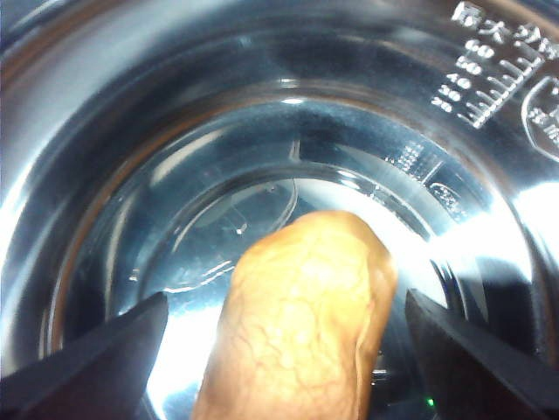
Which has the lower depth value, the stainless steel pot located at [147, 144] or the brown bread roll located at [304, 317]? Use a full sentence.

In the depth comparison of the stainless steel pot located at [147, 144] and the brown bread roll located at [304, 317], the closer one is the brown bread roll.

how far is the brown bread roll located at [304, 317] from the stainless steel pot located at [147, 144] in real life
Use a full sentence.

From the stainless steel pot located at [147, 144] to the brown bread roll located at [304, 317] it is 3.8 inches.

